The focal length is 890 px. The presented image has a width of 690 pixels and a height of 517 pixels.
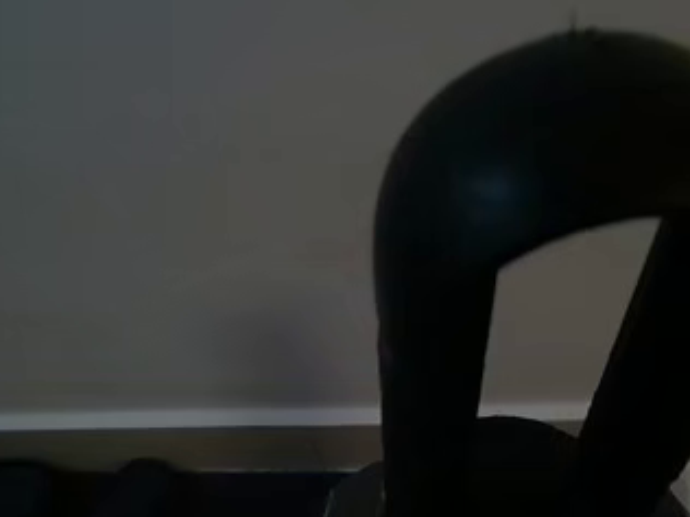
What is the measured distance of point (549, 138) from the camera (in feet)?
0.165

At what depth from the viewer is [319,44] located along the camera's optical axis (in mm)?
423

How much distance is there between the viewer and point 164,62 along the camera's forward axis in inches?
17.47

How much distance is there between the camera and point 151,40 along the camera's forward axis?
43.4 centimetres

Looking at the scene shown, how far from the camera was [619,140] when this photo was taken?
0.049 meters

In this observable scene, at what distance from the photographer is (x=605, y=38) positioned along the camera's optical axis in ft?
0.188

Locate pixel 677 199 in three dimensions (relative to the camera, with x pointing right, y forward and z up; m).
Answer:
(0.020, 0.052, 0.004)

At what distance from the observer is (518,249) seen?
0.054 meters

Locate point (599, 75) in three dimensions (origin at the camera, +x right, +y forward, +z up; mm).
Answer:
(15, 52, 11)

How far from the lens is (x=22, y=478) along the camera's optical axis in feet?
2.629

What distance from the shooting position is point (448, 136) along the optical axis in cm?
5.5
